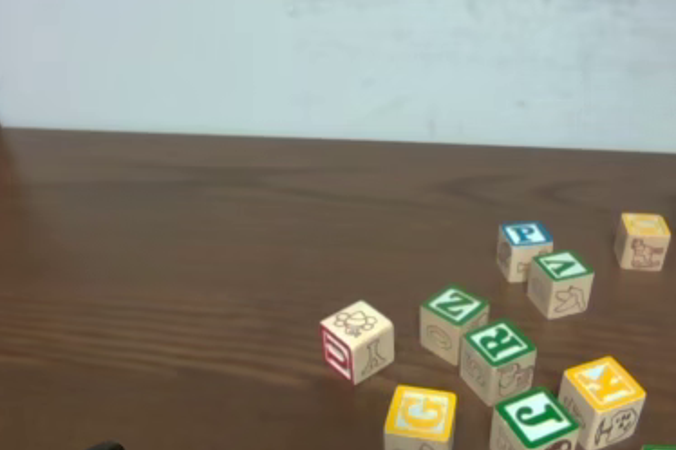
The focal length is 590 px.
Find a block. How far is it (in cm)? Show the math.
Location: (602, 396)
Endpoints: (588, 364), (621, 440)
Size in pixels = √((621 - 588)² + (440 - 364)²) = 83 px
Real size ≈ 4.1 cm
Distance from the camera = focal length × real size / size in pixels = 590 × 4.1 / 83 = 29.1 cm
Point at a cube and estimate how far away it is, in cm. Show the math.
Location: (422, 409)
Endpoints: (385, 427), (453, 437)
Size in pixels = √((453 - 385)² + (437 - 427)²) = 69 px
Real size ≈ 3.1 cm
Distance from the camera = focal length × real size / size in pixels = 590 × 3.1 / 69 = 26.5 cm
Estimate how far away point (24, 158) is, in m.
0.578
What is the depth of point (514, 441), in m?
0.267
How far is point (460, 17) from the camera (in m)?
0.533
